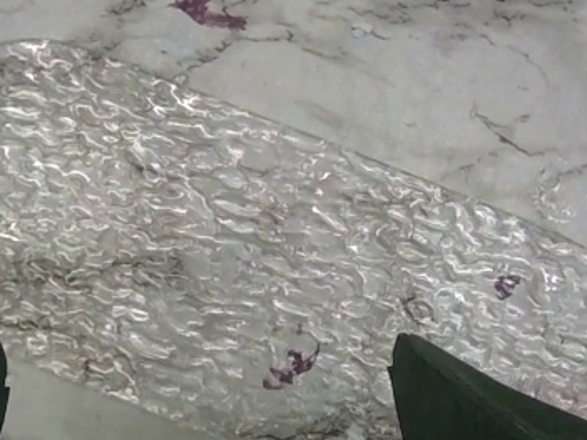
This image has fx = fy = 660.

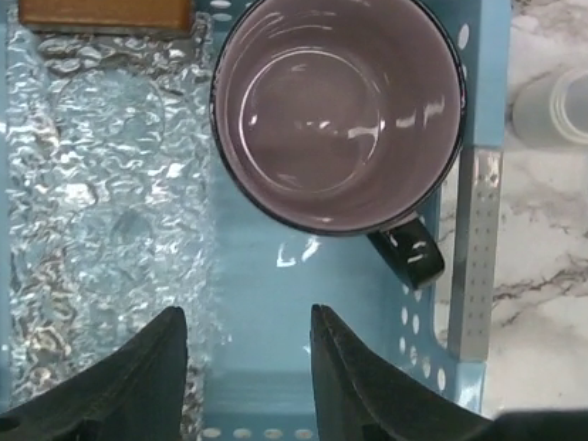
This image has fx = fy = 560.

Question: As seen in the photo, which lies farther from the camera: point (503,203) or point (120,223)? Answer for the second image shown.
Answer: Probably point (503,203).

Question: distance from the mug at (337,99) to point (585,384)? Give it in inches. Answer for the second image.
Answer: Around 8.1 inches.

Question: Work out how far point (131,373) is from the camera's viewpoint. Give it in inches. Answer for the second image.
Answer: That's 3.7 inches.

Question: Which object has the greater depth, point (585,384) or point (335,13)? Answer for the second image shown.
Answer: It would be point (585,384).

